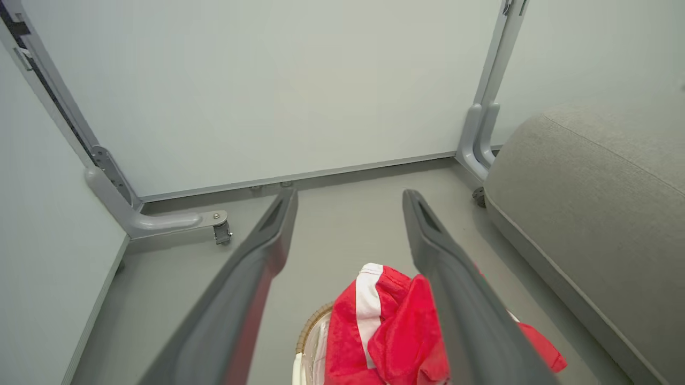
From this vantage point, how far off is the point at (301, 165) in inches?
Looking through the camera, the point at (301, 165) is about 28.8 inches away.
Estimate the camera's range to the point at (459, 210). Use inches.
The camera sees the point at (459, 210) at a depth of 29.3 inches.
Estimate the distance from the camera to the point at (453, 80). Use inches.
From where the picture was taken, the point at (453, 80) is about 27.3 inches away.
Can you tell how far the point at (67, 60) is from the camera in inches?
The range from the camera to the point at (67, 60) is 17.9 inches.
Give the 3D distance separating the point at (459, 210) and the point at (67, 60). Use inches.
Between the point at (459, 210) and the point at (67, 60), the distance is 37.3 inches.
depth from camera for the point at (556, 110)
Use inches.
Measured from the camera, the point at (556, 110) is 19.6 inches away.
